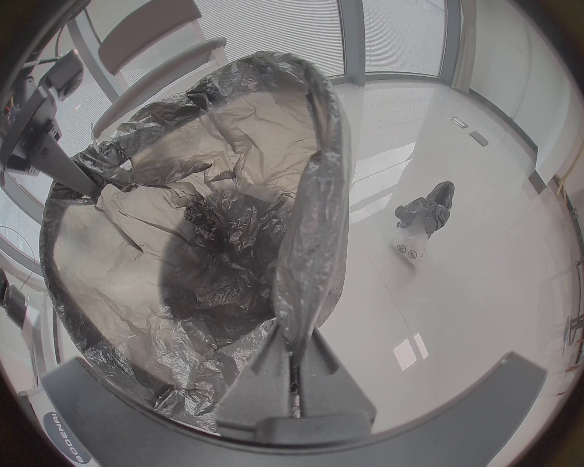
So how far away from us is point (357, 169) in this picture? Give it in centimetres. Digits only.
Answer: 50.0
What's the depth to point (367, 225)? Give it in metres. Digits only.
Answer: 0.408
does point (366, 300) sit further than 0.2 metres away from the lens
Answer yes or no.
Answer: Yes.
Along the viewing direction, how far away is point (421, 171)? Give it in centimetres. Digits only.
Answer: 44.9
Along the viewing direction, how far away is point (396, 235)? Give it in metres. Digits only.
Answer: 0.348
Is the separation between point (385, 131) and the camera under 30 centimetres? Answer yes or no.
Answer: No.
